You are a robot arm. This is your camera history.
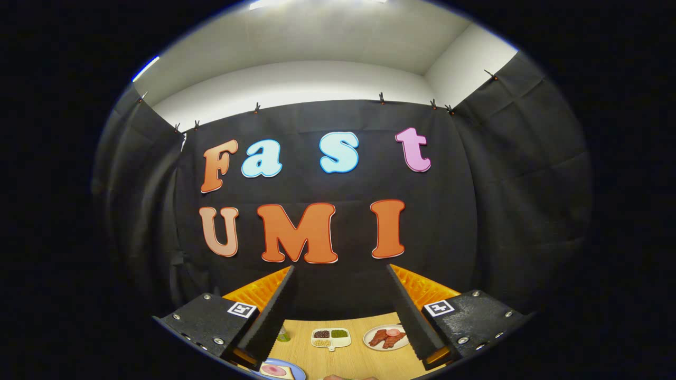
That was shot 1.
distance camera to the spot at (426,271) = 26.7 inches.
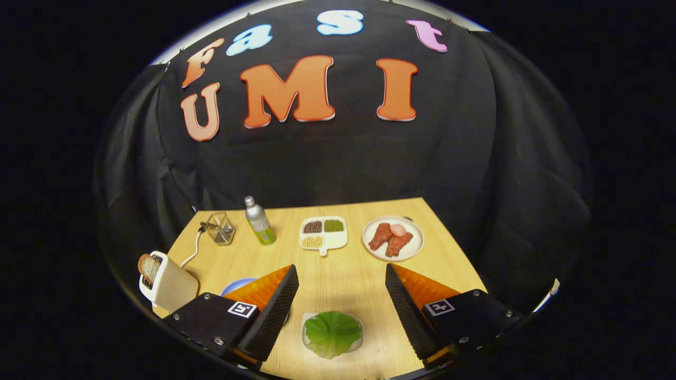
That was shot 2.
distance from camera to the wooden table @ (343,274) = 16.8 inches.
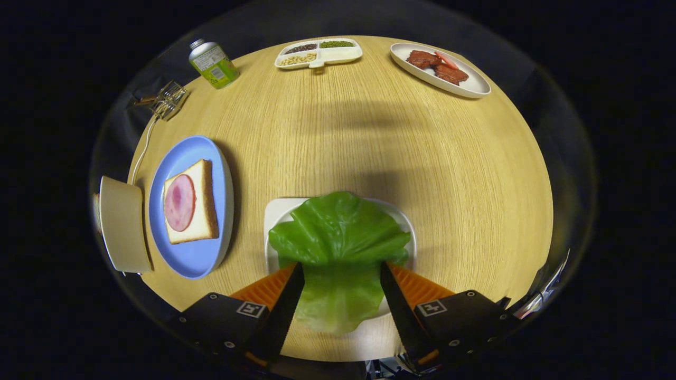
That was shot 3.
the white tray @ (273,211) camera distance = 6.2 inches.
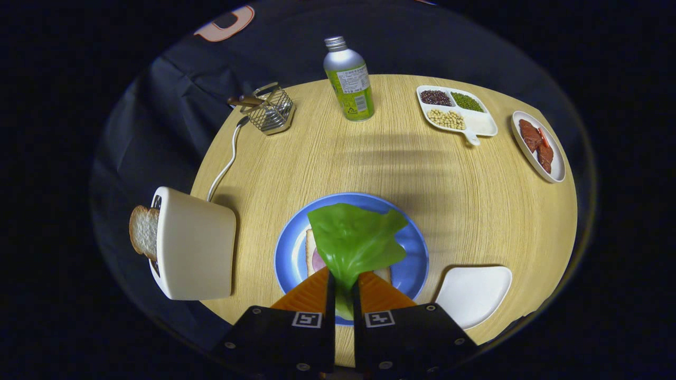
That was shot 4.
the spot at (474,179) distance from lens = 8.3 inches.
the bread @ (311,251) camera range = 8.5 inches.
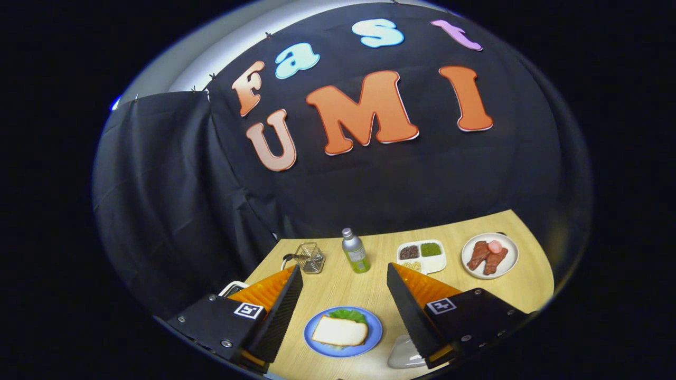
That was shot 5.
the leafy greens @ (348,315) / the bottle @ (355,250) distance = 8.8 inches.
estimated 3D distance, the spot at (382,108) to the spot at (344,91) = 6.0 inches.
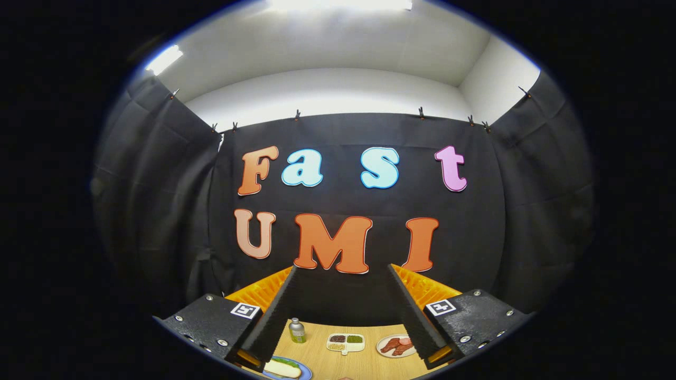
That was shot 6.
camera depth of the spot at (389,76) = 59.0 inches.
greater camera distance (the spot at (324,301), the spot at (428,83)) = The spot at (428,83).
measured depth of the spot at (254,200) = 35.3 inches.
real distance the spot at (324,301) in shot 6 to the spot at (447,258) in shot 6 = 24.7 inches.
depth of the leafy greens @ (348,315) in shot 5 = 13.6 inches.
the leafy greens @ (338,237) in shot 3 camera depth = 5.4 inches.
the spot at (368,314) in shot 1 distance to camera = 25.4 inches.
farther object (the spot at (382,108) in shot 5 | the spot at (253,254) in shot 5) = The spot at (253,254) in shot 5.
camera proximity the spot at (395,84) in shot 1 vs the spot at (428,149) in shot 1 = The spot at (428,149) in shot 1.
